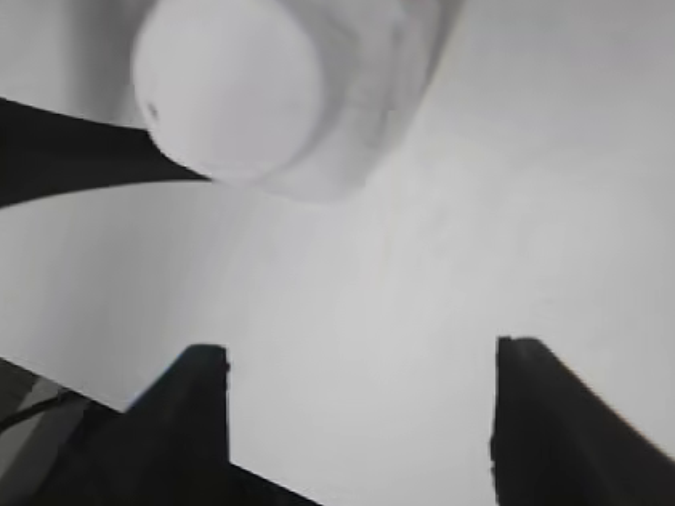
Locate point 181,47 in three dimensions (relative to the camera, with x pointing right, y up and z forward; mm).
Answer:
(-31, 41, 156)

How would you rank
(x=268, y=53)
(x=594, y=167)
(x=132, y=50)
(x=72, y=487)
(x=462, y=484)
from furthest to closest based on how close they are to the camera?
1. (x=462, y=484)
2. (x=132, y=50)
3. (x=594, y=167)
4. (x=268, y=53)
5. (x=72, y=487)

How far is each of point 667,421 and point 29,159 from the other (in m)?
0.232

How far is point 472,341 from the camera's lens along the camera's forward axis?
29.5 cm

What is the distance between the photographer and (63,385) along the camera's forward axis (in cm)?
34.7

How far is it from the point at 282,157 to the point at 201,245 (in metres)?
0.157

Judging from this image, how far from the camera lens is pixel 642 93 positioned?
25.3 centimetres

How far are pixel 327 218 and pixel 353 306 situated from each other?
0.036m

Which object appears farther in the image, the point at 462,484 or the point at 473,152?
the point at 462,484

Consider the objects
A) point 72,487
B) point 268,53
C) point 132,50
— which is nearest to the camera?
point 72,487

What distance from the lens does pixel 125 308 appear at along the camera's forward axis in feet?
1.072

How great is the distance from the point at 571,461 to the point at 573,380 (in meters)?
0.019

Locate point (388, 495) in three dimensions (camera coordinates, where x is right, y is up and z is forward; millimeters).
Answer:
(21, -100, 326)

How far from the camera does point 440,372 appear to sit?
303mm

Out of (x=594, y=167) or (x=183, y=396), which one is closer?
(x=183, y=396)

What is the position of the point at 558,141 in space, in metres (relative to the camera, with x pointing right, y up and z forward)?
(0.075, 0.038, 0.264)

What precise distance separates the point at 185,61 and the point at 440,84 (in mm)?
130

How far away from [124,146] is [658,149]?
0.556 feet

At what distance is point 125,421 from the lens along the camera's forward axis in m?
0.094

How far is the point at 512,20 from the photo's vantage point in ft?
0.836

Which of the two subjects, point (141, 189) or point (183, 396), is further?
point (141, 189)

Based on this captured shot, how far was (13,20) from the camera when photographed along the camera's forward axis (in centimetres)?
29.7

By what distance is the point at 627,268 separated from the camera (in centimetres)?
27.2
